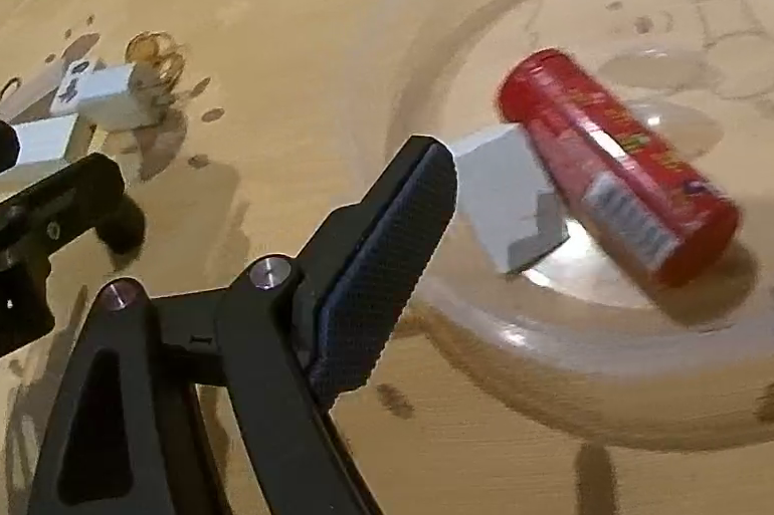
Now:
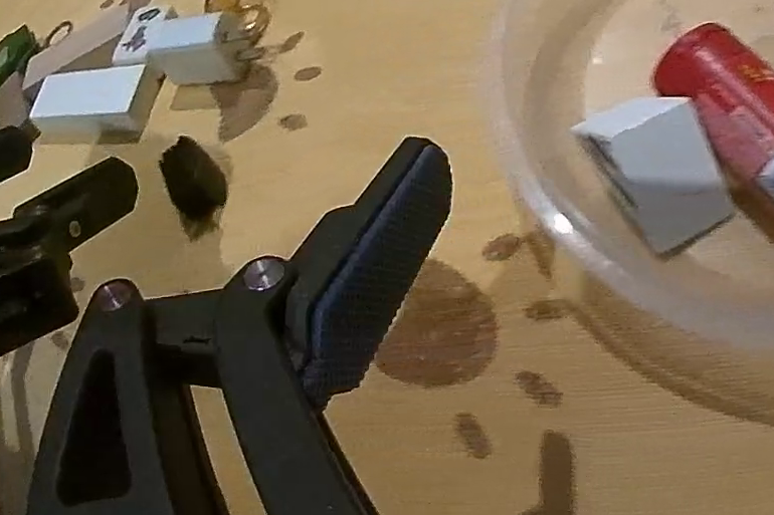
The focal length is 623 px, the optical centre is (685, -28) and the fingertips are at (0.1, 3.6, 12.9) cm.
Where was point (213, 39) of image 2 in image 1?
[128, 87]
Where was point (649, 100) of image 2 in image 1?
[495, 128]
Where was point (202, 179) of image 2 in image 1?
[124, 217]
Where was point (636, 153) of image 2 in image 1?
[475, 179]
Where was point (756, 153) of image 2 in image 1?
[581, 176]
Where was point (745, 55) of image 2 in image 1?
[578, 79]
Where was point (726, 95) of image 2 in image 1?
[555, 120]
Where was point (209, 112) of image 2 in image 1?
[131, 156]
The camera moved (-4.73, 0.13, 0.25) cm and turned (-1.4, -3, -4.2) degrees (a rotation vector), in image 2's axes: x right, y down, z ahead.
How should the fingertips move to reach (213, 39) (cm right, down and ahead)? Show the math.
Match in image 1: (128, 87)
Lens distortion: too large to triangulate
Depth ≈ 20.7 cm
Right of the camera ≈ -20.0 cm
Down from the camera ≈ 2.9 cm
From the fingertips = (right, down, depth) − fingertips = (-20.0, 2.9, 20.7) − (0.1, 3.6, 12.9) = (-20.1, -0.7, 7.8) cm
Would the fingertips close on that exact spot? no
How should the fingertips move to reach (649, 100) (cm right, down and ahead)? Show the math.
Match in image 1: (495, 128)
Lens distortion: too large to triangulate
Depth ≈ 19.8 cm
Right of the camera = (x − centre x) × depth / focal length = (649 − 685) × 19.8 / 623 = -1.1 cm
Down from the camera = (y − centre y) × depth / focal length = (100 − (-28)) × 19.8 / 623 = 4.1 cm
From the fingertips = (right, down, depth) − fingertips = (-1.1, 4.1, 19.8) − (0.1, 3.6, 12.9) = (-1.2, 0.5, 6.9) cm
Would the fingertips close on that exact spot? no
